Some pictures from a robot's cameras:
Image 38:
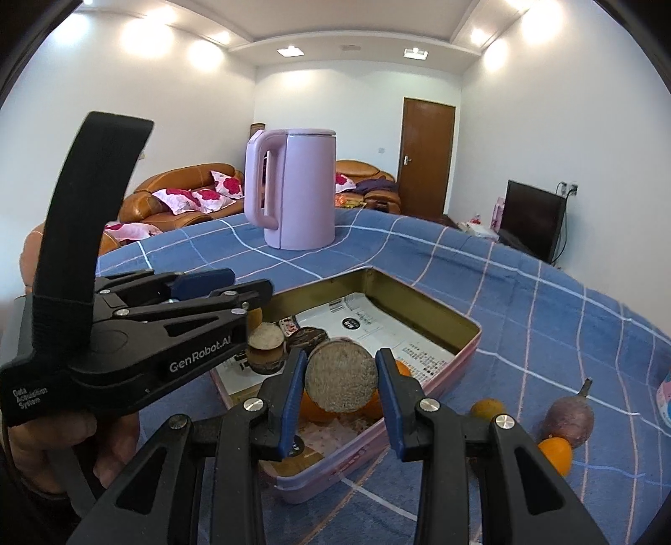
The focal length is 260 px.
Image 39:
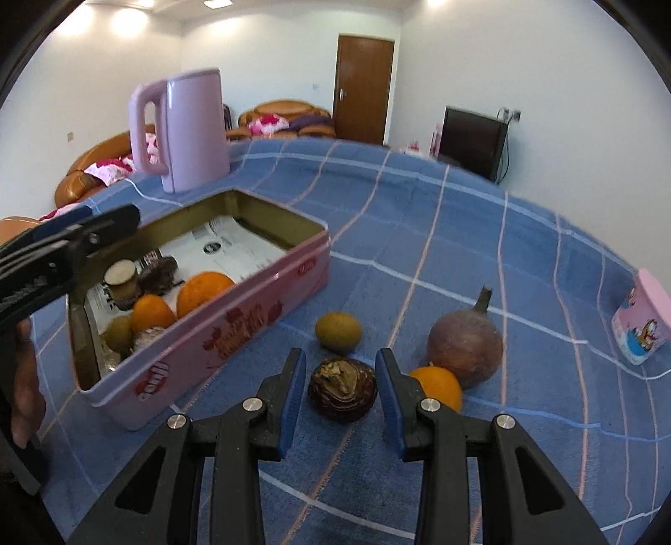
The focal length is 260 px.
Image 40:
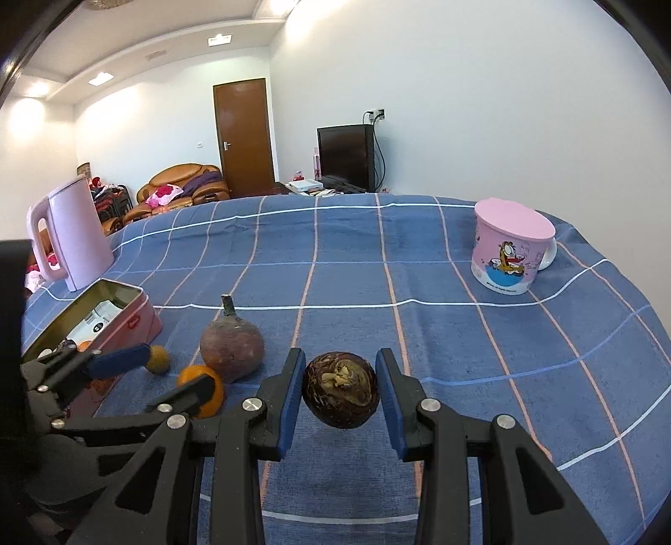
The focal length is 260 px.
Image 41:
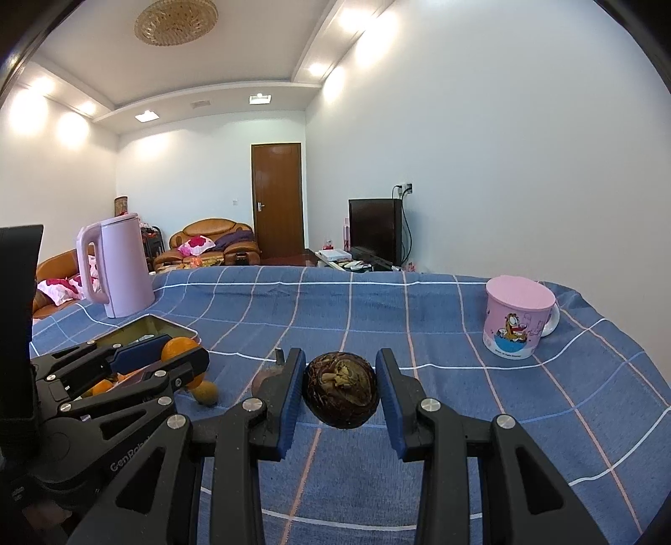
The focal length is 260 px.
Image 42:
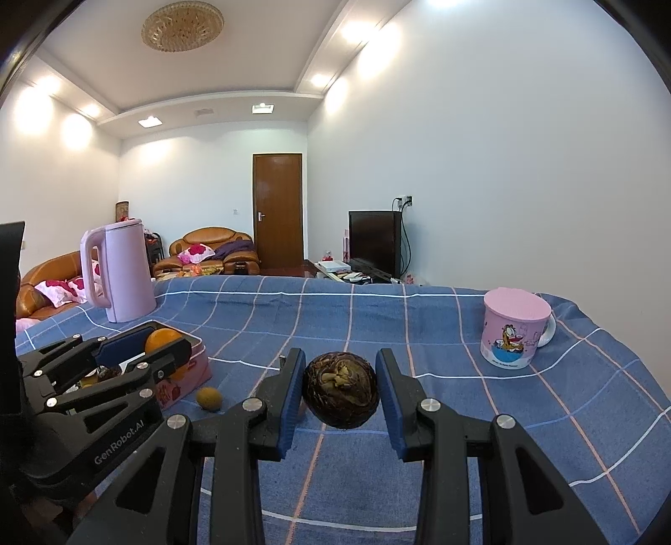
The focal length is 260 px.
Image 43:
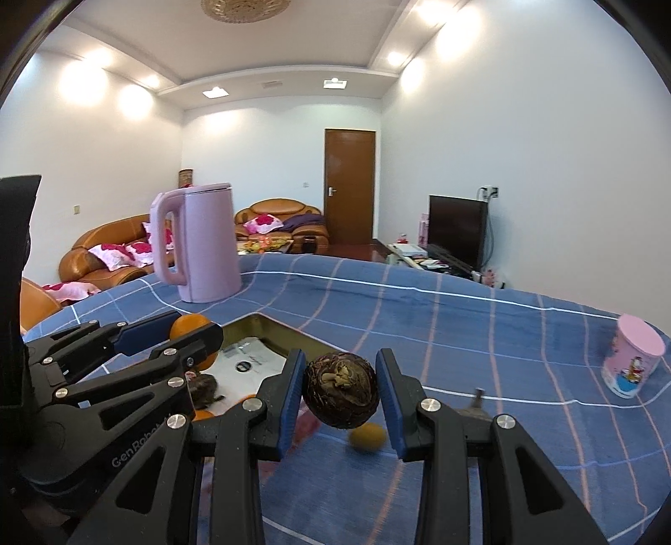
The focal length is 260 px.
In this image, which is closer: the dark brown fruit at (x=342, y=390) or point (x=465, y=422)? point (x=465, y=422)
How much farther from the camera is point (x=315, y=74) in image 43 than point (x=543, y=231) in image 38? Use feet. 5.1 feet
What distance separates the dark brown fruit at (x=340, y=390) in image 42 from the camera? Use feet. about 0.3 feet
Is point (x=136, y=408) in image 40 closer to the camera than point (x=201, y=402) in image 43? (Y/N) Y
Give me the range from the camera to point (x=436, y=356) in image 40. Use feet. about 0.6 feet
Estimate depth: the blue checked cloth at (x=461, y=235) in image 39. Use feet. about 0.9 feet
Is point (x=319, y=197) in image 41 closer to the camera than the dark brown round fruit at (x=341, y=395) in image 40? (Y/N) N
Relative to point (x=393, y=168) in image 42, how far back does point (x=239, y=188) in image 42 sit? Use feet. about 7.0 feet
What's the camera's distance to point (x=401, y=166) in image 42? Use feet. about 5.4 feet
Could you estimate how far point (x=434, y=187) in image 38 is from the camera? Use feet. about 12.7 feet
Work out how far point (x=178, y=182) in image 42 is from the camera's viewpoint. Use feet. about 11.4 feet
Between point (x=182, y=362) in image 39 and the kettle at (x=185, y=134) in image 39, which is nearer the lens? point (x=182, y=362) in image 39
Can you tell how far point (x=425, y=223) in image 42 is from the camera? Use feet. about 5.0 feet
